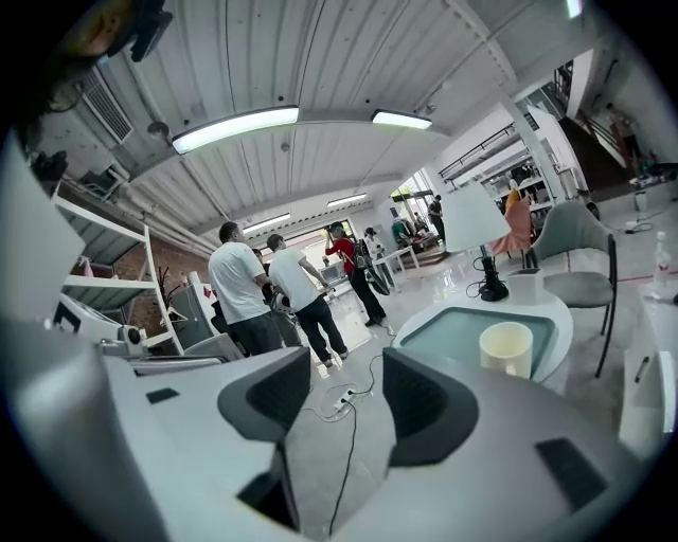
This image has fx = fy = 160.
Prompt: 0.48 m: is the point at column 377, row 410 farther than that from the camera? Return a boolean.
Response: True

Prompt: How far away from the viewer does the point at column 325, row 144 sit (m)? Reply in plain English.
Response: Depth: 2.20 m.

Prompt: Verify: the point at column 354, row 338 has smaller depth from the camera than the lamp seen at column 473, row 222. Return a boolean.
Response: False

Prompt: Range to the point at column 445, row 351 (m)? Reply in plain English.
Response: About 0.32 m.

Prompt: What's the depth to the point at column 459, row 257 (m)? Reply in plain English.
Response: Around 3.27 m.

Prompt: Compute the depth of the point at column 328, row 393 in camera coordinates. (Unit: m) Reply in plain English.
Response: Approximately 1.19 m.

Prompt: the point at column 337, row 346 further than 2 m from cam
Return a boolean.
Response: False

Prompt: Based on this photo, what's the distance between the lamp seen at column 473, row 222 and the point at column 445, row 351 (m)? Reply in plain English.
Response: roughly 0.35 m

